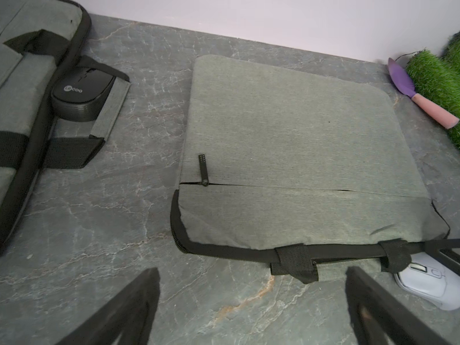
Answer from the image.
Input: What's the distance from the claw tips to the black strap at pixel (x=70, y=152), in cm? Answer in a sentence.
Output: The black strap at pixel (x=70, y=152) is 27.8 cm away.
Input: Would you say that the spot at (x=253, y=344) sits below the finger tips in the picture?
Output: Yes.
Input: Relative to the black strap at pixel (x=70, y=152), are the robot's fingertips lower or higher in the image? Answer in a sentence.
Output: The robot's fingertips are lower in the image.
